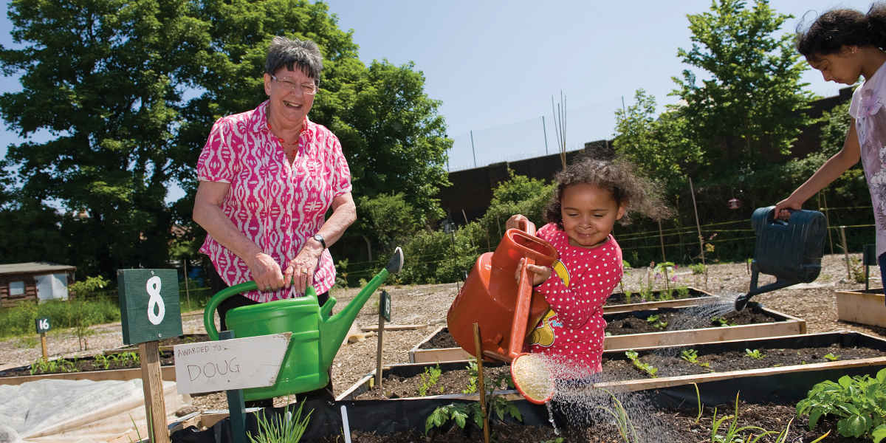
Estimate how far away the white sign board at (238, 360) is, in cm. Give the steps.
Endpoints: (174, 369), (284, 357)
True span: about 26.2 cm
Apparent span = sqrt((284 - 174)^2 + (369 - 357)^2) = 111 px
Focal length: about 550 px
Depth = focal length * true span / apparent span = 550 * 26.2 / 111 = 129.8 cm
